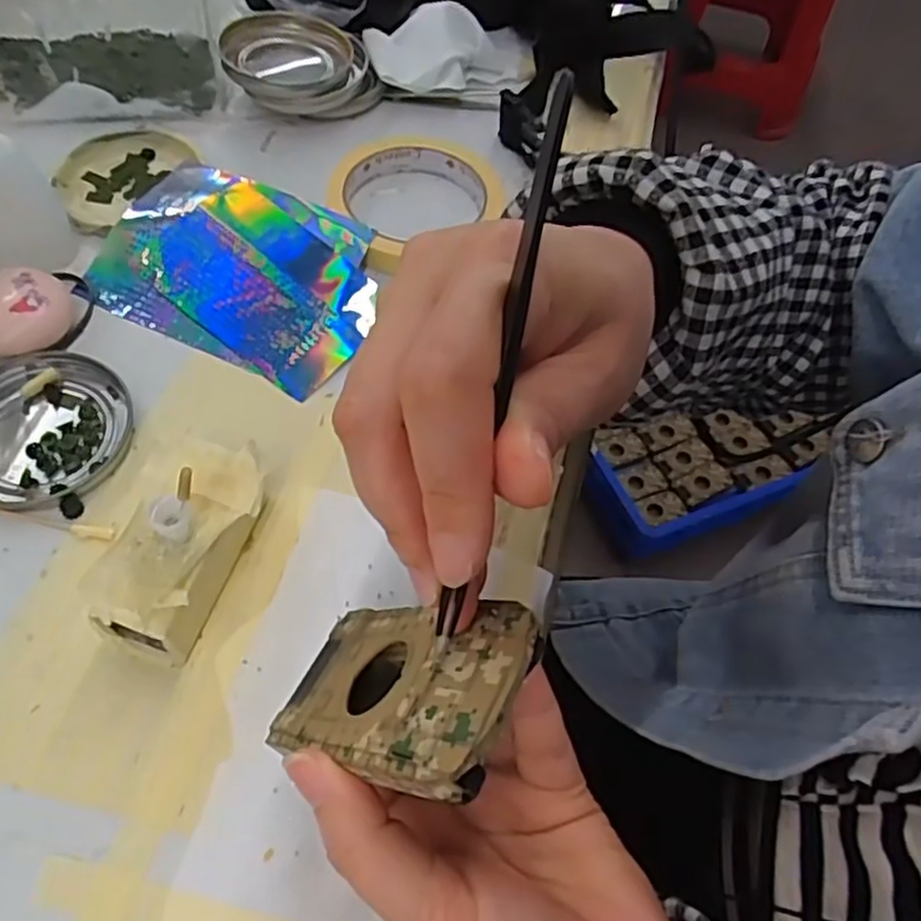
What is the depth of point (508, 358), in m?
0.148
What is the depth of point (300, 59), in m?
0.430
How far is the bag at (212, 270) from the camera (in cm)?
37.0
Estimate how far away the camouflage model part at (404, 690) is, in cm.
19.8
